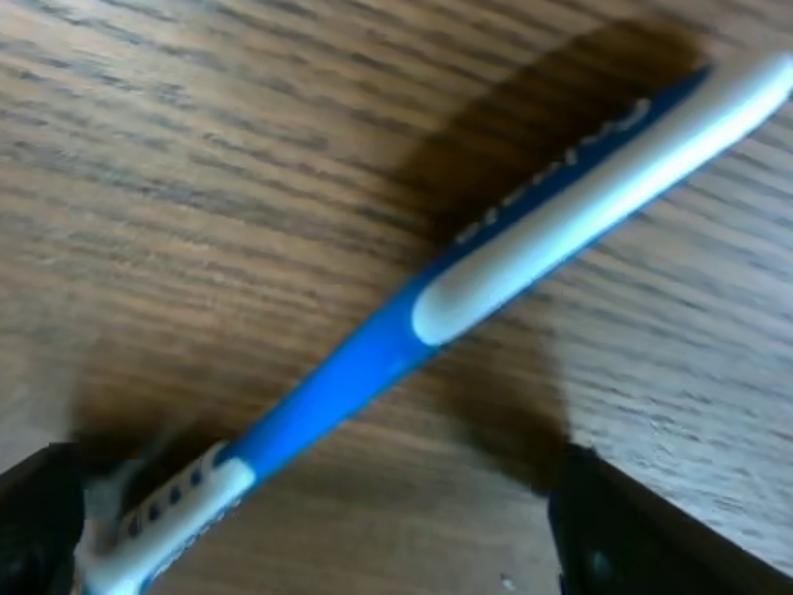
The distance separating the toothbrush from the fingertips is 7 cm.
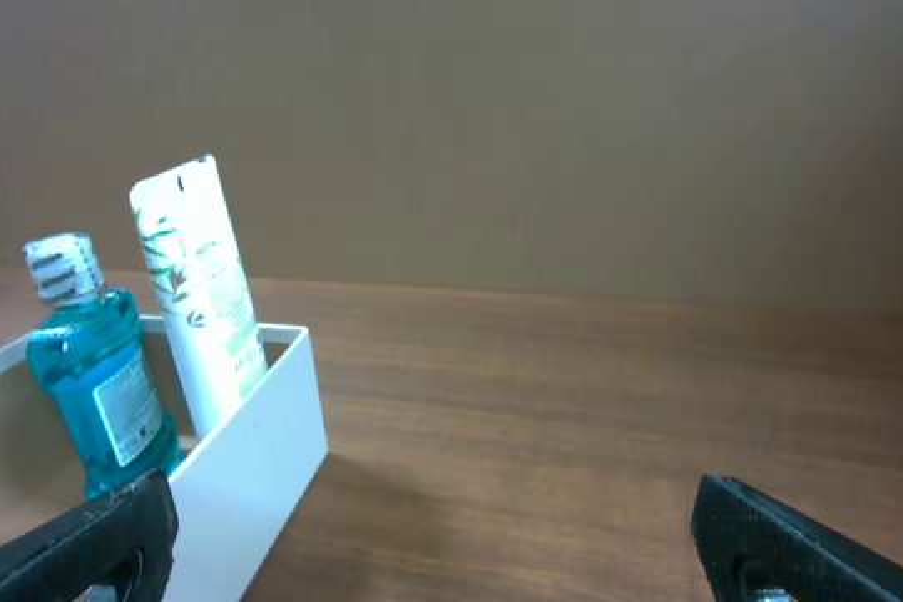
The distance separating the box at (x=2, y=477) from the fingertips is 38 cm.
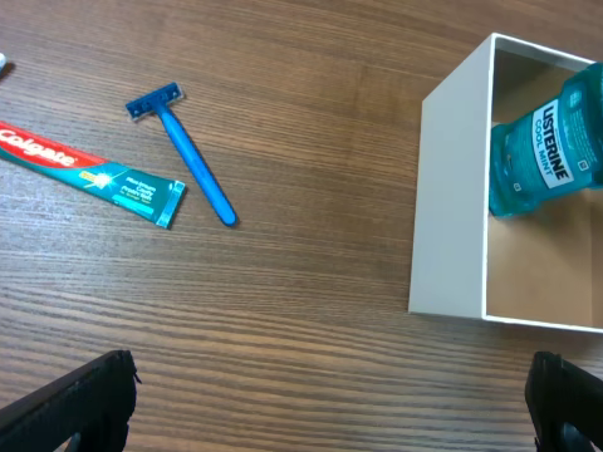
The distance separating the Listerine bottle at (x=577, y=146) from the fingertips is 23 cm.
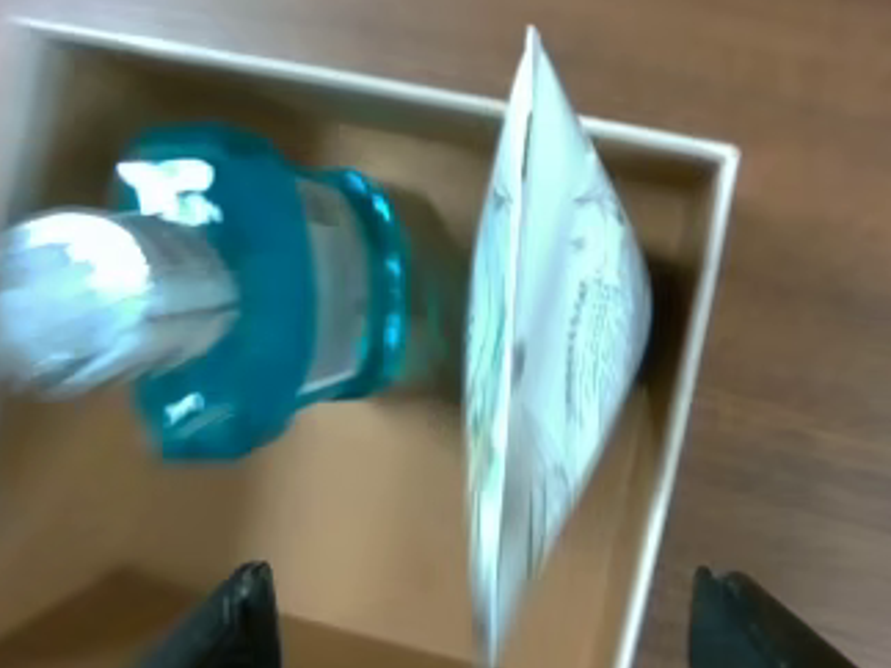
The distance separating the box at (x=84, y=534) from the fingertips is 27 cm.
